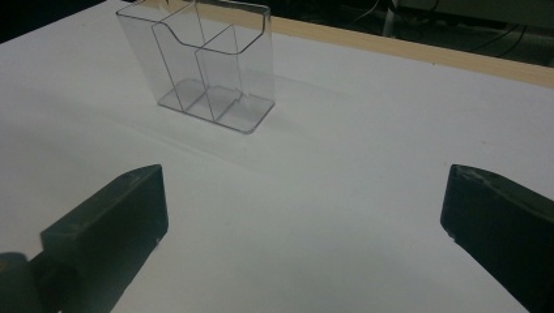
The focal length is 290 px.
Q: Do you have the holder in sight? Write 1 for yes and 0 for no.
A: 1
